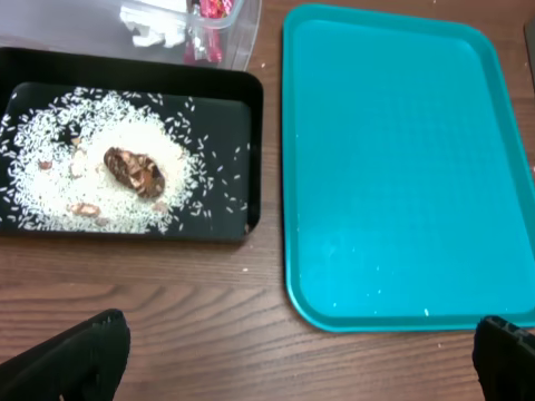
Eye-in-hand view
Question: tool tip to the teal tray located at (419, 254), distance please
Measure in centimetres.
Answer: 32.0 cm.

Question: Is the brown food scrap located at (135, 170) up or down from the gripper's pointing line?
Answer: Down.

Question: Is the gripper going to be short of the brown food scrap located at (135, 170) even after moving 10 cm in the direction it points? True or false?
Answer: True.

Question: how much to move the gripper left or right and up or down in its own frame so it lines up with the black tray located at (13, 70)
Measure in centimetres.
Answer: Left: 29.0 cm; up: 3.2 cm.

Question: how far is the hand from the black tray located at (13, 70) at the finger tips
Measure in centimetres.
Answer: 42.5 cm.

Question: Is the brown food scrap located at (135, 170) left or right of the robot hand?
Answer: Left.

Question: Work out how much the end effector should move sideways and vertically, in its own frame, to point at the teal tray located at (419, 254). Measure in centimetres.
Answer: Right: 12.5 cm; down: 15.0 cm.

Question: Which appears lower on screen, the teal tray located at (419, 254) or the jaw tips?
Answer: The jaw tips.

